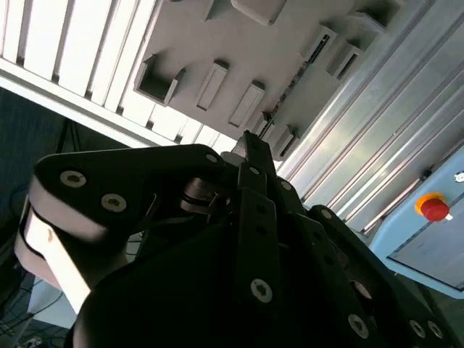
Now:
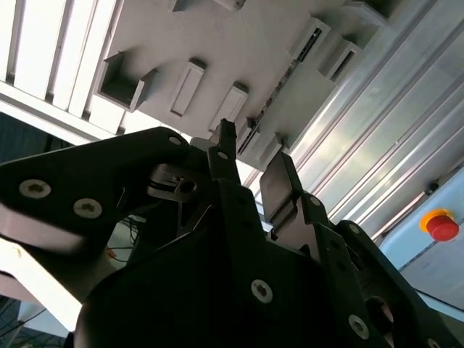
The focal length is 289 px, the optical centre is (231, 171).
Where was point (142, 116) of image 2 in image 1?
[171, 111]
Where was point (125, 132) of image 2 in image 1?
[153, 126]
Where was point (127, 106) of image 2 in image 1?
[162, 101]
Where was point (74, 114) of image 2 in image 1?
[109, 109]
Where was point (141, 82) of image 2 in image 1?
[174, 81]
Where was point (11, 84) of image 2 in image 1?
[56, 83]
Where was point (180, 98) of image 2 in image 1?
[205, 95]
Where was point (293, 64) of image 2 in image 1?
[304, 65]
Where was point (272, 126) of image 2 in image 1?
[285, 119]
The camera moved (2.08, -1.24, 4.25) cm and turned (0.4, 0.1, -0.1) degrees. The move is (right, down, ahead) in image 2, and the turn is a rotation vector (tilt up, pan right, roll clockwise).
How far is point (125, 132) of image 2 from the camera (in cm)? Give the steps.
Match in image 1: (153, 126)
Lens distortion: small
Corrected for the turn = (153, 126) rotated by (-0.4, -0.1, 0.1) degrees = (153, 128)
Disparity in x = 153 − 125 = 28 px
Pixels from centre = 153 − 231 = -78 px
Depth = (focal length × move right − pixels from centre × move ahead) / disparity = (289 × 2.08 − (-78) × 4.25) / 28 = (601.12 − (-331.5)) / 28 = 932.62 / 28 = 33.3 cm
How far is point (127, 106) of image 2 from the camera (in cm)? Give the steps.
Match in image 1: (162, 101)
Lens distortion: small
Corrected for the turn = (162, 101) rotated by (-0.4, -0.1, 0.1) degrees = (162, 103)
Disparity in x = 162 − 127 = 35 px
Pixels from centre = 162 − 231 = -69 px
Depth = (focal length × move right − pixels from centre × move ahead) / disparity = (289 × 2.08 − (-69) × 4.25) / 35 = (601.12 − (-293.25)) / 35 = 894.37 / 35 = 25.6 cm
